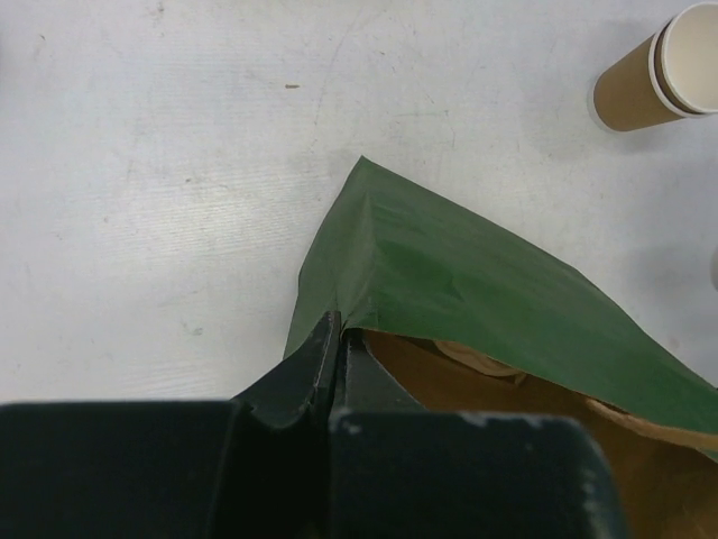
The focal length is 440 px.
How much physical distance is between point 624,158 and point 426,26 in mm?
245

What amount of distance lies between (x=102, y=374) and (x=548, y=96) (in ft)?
1.600

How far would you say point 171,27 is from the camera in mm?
371

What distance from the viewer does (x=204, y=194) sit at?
0.380 metres

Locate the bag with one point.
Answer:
(471, 282)

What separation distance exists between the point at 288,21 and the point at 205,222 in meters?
0.193

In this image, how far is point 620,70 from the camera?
1.293 ft

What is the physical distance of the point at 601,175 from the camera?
0.450 m

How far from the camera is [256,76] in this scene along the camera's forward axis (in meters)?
0.385

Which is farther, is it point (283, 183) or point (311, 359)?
point (283, 183)

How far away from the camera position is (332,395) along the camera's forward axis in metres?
0.083

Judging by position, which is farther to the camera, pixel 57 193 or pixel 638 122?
pixel 638 122

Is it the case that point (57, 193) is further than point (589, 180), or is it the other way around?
point (589, 180)

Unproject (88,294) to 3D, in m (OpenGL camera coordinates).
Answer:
(-0.224, -0.017, -0.365)

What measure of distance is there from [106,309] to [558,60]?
0.485m

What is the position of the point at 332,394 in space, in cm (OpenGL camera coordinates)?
(-0.5, -2.3, -8.4)

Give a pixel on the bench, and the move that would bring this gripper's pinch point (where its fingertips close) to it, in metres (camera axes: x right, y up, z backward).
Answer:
(169, 168), offset (-0.154, 0.107, -0.225)

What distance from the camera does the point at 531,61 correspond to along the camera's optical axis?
433mm

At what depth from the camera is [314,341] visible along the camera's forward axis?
4.51 inches
